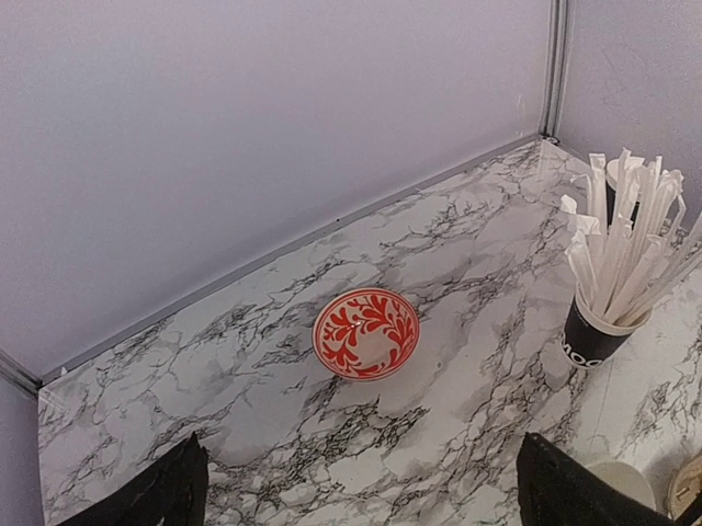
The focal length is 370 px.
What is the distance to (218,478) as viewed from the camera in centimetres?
35.0

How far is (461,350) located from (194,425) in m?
0.336

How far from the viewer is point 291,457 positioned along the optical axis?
0.360 m

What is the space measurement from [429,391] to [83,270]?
0.504 m

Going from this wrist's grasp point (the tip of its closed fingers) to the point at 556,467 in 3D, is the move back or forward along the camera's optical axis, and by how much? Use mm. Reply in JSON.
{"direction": "back", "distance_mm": 23}

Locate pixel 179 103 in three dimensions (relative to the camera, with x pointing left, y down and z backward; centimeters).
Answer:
(22.2, -20.8, -39.3)

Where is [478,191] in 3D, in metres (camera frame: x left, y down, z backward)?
(-0.208, -0.137, -0.607)

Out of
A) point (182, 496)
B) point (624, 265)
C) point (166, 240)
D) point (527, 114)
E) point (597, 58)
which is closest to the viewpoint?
point (182, 496)

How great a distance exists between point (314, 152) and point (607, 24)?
2.004 ft

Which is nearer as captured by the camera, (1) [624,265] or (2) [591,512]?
(2) [591,512]

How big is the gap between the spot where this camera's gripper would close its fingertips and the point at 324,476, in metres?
0.299

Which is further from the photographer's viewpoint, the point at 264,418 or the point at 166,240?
the point at 166,240

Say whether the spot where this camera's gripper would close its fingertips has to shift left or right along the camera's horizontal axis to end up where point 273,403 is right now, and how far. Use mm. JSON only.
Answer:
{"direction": "left", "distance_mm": 100}

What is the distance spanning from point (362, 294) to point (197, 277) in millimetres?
292

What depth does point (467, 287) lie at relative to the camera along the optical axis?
1.563ft

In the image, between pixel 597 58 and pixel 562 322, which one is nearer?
pixel 562 322

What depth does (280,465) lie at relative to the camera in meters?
0.356

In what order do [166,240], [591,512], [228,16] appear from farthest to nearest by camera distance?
[166,240] > [228,16] > [591,512]

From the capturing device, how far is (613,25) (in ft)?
1.550

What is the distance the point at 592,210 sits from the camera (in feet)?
0.966

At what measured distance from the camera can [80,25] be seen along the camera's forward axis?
27.2 centimetres

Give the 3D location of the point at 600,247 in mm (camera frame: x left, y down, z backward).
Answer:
(-196, -19, -256)

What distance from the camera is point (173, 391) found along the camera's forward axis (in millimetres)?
432

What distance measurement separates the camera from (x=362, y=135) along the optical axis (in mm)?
553

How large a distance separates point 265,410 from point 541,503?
37.5 cm

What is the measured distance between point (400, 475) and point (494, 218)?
1.325ft

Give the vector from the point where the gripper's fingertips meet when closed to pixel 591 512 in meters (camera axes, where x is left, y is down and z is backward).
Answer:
(-0.046, -0.004, 0.039)
